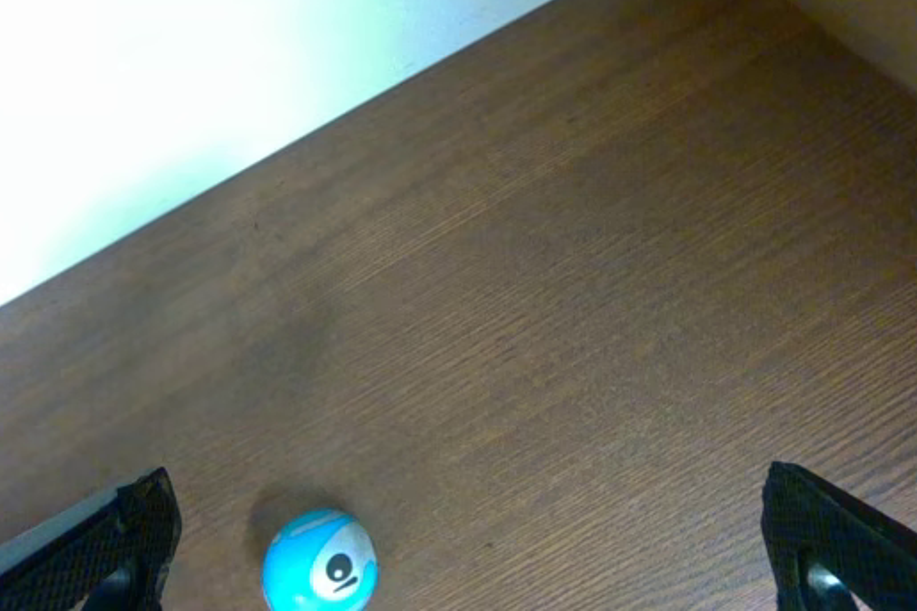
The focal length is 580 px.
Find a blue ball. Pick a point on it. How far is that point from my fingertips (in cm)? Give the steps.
Where the fingertips would meet: pixel (453, 500), depth: about 9.5 cm
Blue ball: pixel (323, 569), depth: about 28.1 cm
Ahead = object depth - fingertip depth = 28.1 - 9.5 = 18.6 cm
Right of the fingertips: about -6.4 cm
Down from the fingertips: about 10.2 cm
Total distance = sqrt(ahead^2 + right^2 + down^2) = sqrt(18.6^2 + (-6.4)^2 + 10.2^2) = 22.2 cm
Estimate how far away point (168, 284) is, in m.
0.435
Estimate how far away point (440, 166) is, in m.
0.437
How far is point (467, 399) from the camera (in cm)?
36.0
